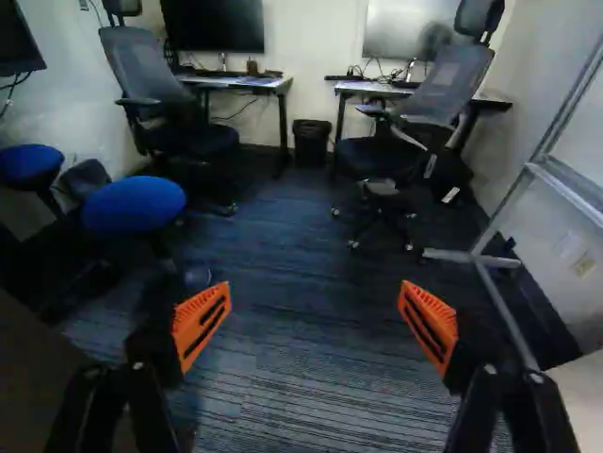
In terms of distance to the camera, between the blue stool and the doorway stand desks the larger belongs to the doorway stand desks.
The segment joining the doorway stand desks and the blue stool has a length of 5 feet.
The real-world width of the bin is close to 1 foot.
